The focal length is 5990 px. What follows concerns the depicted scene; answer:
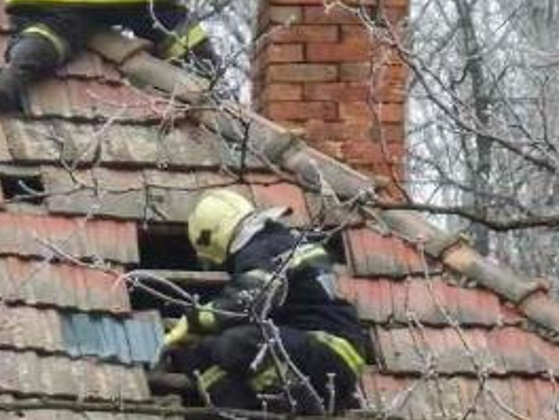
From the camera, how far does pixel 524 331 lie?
21.0 meters

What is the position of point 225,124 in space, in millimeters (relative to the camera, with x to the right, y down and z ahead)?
(-197, -313, 21873)

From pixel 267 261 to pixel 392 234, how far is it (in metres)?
1.77

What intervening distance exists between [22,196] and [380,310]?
132 centimetres

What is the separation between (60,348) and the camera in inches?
795

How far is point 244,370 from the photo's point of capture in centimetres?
1944

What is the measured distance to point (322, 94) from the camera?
922 inches

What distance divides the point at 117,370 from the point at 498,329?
1.55 m

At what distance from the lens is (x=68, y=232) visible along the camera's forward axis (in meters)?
21.1

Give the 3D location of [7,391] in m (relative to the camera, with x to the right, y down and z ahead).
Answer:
(-0.89, 0.59, 19.51)

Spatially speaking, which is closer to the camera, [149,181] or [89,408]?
[89,408]

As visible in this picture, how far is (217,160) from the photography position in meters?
21.9

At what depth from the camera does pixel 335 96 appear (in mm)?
23455

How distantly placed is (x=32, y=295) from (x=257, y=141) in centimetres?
187

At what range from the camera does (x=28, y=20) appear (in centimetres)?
2218

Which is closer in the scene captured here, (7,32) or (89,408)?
(89,408)

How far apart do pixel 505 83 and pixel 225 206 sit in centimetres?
2114

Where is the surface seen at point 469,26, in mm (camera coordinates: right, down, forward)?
(1246, -1205, 39387)

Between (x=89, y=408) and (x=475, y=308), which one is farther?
(x=475, y=308)

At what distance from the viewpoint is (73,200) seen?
2131 cm

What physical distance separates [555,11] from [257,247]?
906 inches
